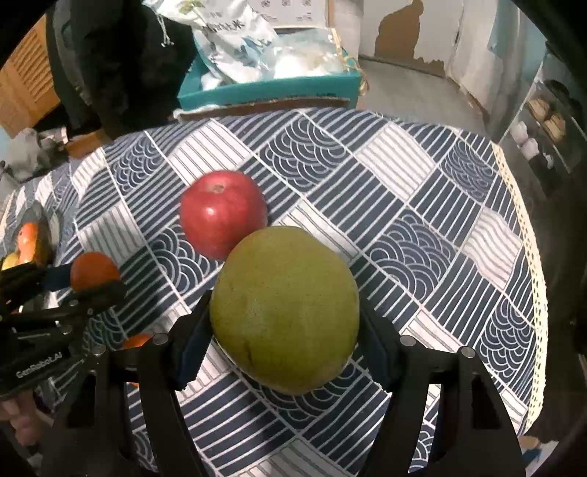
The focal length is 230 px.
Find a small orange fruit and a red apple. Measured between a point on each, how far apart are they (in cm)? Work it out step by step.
Small orange fruit: pixel (92, 269), depth ≈ 11.6 cm
Red apple: pixel (223, 207), depth ≈ 14.6 cm
Gap across the image ≈ 10.3 cm
Depth gap = 14.6 − 11.6 = 3.0 cm
Total distance = √(gap across the image² + depth gap²) = √(10.3² + 3.0²) = 10.7 cm
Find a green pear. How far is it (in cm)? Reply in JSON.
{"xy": [284, 303], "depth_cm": 7.5}
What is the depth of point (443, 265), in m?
0.170
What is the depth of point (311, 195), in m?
0.211
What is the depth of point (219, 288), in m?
0.092
